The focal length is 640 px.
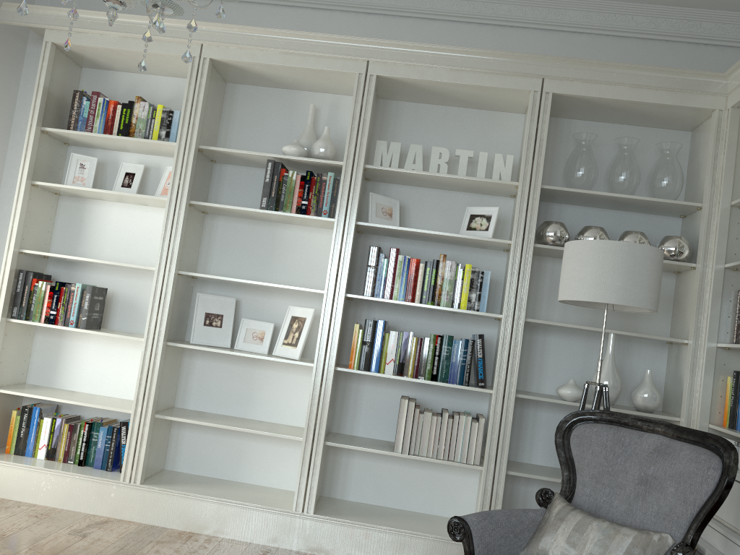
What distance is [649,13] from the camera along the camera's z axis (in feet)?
12.5

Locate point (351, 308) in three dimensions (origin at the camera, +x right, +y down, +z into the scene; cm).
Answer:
(-11, 19, 387)

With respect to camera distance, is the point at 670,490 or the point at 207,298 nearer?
the point at 670,490

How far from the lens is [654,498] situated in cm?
233

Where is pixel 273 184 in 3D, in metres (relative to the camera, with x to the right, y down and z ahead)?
(-0.55, -0.53, 3.64)

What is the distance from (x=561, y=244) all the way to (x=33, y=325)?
3226 mm

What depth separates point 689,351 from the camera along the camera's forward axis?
10.9 ft

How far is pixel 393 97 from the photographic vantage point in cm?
392

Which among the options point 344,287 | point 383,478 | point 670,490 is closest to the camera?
point 670,490

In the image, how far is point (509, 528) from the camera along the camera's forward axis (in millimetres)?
2483

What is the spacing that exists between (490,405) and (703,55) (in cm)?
243

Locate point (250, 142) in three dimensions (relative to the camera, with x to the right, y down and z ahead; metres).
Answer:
(-0.75, -0.85, 4.02)

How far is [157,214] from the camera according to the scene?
404 centimetres

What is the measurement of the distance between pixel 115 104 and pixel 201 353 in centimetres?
161

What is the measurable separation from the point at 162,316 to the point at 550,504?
88.6 inches

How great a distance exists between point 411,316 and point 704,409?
63.8 inches

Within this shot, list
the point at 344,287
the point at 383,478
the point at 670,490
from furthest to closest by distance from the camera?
the point at 383,478 > the point at 344,287 > the point at 670,490

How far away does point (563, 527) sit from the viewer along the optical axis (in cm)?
238

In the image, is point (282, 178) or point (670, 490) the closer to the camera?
point (670, 490)

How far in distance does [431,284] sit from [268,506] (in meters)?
1.49

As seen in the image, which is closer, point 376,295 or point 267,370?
point 376,295

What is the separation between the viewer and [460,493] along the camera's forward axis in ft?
12.2

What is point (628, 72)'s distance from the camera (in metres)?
3.45
